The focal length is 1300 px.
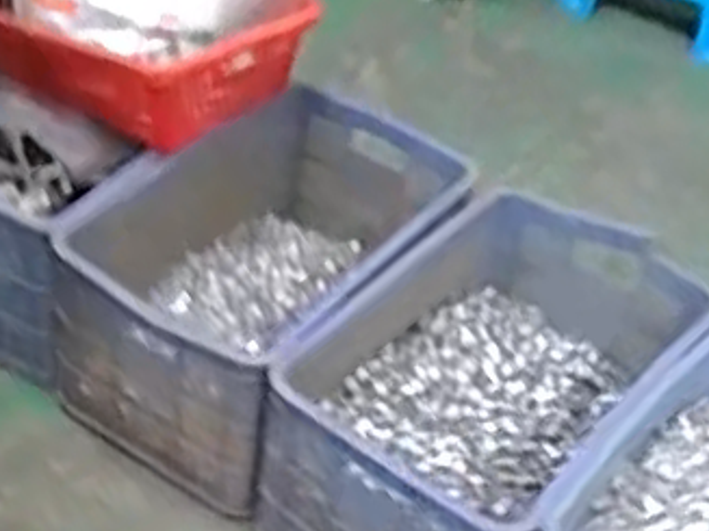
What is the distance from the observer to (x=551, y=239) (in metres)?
1.816

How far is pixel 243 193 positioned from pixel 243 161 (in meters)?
0.056

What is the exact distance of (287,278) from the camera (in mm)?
1899

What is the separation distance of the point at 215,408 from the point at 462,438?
1.036 feet

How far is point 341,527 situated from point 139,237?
701mm

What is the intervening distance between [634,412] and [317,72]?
112.2 centimetres

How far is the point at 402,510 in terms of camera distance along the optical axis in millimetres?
1515

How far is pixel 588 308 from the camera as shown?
5.985 ft

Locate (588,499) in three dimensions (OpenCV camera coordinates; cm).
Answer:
(26.8, 27.0, 150.2)

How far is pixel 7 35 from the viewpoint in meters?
1.790

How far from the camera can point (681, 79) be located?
8.448ft

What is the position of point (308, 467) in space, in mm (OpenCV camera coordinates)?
(-54, 240, 1533)

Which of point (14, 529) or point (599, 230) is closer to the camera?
point (14, 529)

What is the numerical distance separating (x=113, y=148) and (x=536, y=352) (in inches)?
25.83

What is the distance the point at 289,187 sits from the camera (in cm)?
208.1

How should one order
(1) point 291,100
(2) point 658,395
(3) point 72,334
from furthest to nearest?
1. (1) point 291,100
2. (3) point 72,334
3. (2) point 658,395

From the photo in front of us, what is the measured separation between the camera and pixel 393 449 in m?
1.573

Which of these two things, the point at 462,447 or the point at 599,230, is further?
the point at 599,230

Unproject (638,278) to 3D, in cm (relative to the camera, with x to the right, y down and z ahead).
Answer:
(38.7, 1.9, 180.8)

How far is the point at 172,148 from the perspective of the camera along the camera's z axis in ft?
5.904

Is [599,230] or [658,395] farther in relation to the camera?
[599,230]

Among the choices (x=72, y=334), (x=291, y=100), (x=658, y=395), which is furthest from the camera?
(x=291, y=100)

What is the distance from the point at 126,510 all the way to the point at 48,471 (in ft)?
0.382
